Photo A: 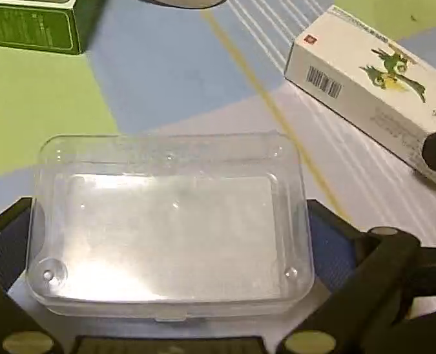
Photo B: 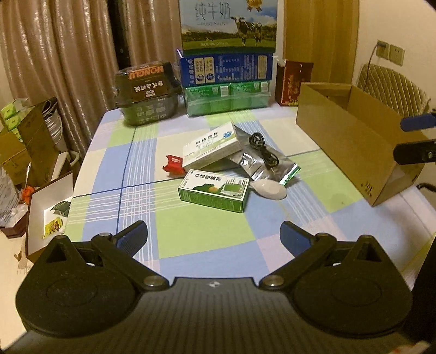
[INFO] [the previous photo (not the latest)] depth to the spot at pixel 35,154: 20.2 centimeters.
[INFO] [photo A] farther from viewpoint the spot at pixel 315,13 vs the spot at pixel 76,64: The spot at pixel 315,13.
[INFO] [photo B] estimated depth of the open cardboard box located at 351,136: 33.8 centimeters.
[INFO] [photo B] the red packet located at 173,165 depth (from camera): 40.2 centimeters.
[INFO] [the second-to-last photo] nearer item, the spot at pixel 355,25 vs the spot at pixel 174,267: The spot at pixel 174,267.
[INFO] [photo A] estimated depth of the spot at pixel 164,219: 13.9 centimeters.
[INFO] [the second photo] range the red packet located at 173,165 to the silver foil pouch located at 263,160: 17.6 centimeters.
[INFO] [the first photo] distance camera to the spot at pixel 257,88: 23.2 centimeters.
